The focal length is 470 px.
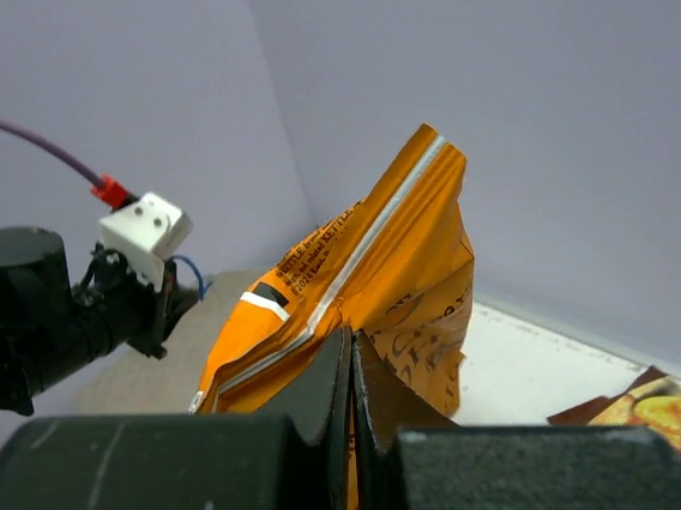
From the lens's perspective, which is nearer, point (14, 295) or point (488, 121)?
point (14, 295)

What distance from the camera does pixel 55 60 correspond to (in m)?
0.627

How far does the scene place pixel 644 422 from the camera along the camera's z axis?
50.5cm

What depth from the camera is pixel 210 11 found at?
2.503ft

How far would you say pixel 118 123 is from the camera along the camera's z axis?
71.0 centimetres

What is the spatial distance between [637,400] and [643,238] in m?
0.202

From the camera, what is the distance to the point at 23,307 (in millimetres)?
302

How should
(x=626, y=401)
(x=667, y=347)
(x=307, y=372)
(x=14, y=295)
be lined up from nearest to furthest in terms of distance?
(x=307, y=372) < (x=14, y=295) < (x=626, y=401) < (x=667, y=347)

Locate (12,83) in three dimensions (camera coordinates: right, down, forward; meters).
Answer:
(-0.409, -0.214, 0.600)

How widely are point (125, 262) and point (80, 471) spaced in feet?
1.269

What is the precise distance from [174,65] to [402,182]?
71.5cm

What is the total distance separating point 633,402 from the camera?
531 mm

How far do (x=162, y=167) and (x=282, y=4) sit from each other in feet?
1.068

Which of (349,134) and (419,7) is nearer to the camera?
(419,7)

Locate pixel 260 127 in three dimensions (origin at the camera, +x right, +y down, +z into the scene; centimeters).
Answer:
(-15.1, -24.1, 90.6)

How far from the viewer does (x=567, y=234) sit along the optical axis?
0.656m

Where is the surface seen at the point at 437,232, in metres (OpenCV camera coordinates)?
(0.031, -0.007, 0.151)

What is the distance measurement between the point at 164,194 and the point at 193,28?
10.51 inches

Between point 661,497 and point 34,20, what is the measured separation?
2.494 ft

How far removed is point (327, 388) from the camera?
0.092 m

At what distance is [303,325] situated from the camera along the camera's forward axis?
141mm

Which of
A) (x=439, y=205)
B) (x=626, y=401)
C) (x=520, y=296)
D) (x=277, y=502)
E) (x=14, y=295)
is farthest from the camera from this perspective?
(x=520, y=296)

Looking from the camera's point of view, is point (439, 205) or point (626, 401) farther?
point (626, 401)
